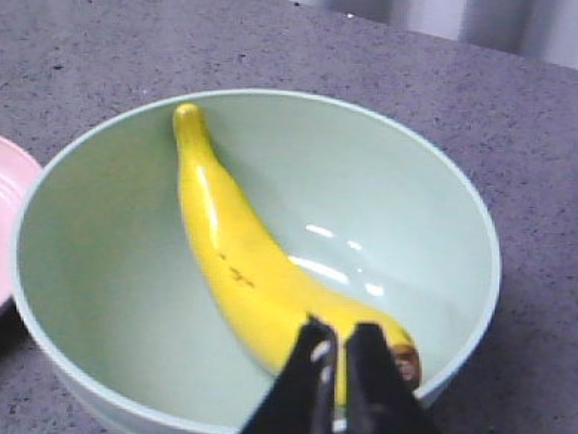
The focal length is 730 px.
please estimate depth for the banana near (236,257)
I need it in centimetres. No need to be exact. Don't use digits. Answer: thirty-three centimetres
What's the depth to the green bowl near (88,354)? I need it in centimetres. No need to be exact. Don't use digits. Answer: thirty-one centimetres
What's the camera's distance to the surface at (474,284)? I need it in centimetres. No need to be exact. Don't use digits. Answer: thirty centimetres
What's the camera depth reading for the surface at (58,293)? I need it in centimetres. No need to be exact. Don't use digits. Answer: thirty centimetres
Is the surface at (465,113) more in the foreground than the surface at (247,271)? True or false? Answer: false
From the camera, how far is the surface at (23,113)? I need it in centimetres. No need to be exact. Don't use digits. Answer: fifty-one centimetres
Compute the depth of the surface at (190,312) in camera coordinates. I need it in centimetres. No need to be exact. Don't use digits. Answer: thirty-six centimetres
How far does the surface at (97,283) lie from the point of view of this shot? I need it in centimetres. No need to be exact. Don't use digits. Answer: thirty-three centimetres
